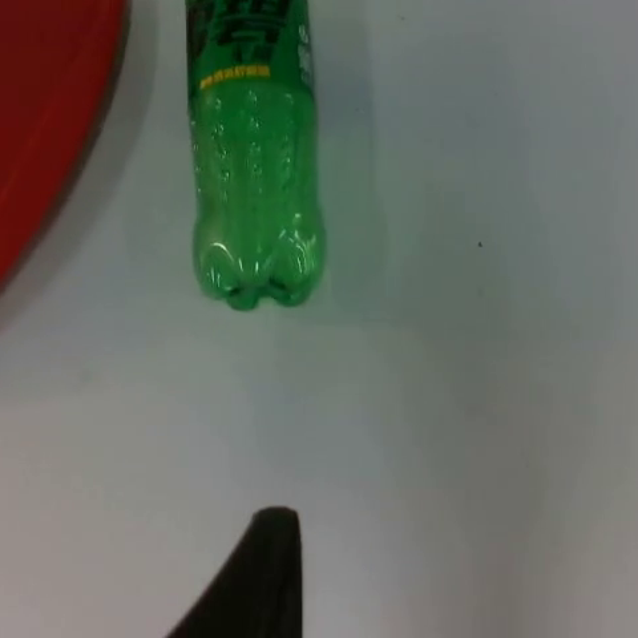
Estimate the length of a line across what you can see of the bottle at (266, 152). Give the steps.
True size ≈ 5.9 cm
Edge pixels: (195, 155), (315, 151)
Size in pixels = sqrt((315 - 195)^2 + (155 - 151)^2) = 120 px
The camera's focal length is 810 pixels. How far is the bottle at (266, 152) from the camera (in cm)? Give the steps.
Depth = focal length * true size / size in pixels = 810 * 5.9 / 120 = 39.8 cm
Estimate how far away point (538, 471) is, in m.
0.392
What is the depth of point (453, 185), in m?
0.434
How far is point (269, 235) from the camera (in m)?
0.373
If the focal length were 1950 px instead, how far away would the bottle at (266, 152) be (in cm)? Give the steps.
Depth = focal length * true size / size in pixels = 1950 * 5.9 / 120 = 95.9 cm
